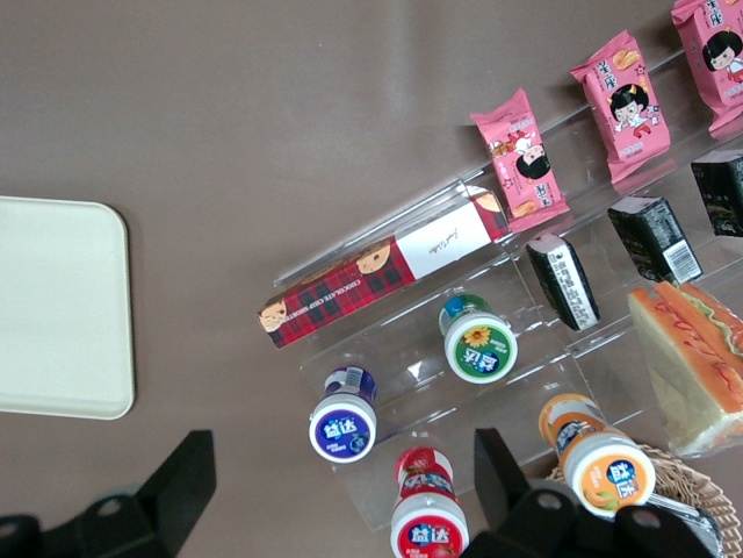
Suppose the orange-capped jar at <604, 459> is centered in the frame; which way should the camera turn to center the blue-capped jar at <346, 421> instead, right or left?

left

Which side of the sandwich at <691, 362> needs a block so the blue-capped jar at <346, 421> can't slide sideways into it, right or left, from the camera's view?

left

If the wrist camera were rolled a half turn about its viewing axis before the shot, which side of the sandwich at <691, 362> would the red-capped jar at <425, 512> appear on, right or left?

right

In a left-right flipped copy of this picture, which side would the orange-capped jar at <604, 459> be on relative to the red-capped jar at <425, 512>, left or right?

left

